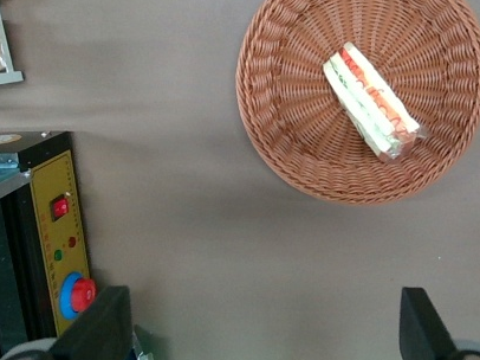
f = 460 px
Tell me the sideways offset of the sandwich relative to the end effector. Use cm. right: 8.8 cm
if the hand moves 60 cm straight ahead, does it still fall short of the sandwich
(yes/no) no
What vertical correction in the tool frame aligns the tool tip with the sandwich (cm)? up: 4.6 cm
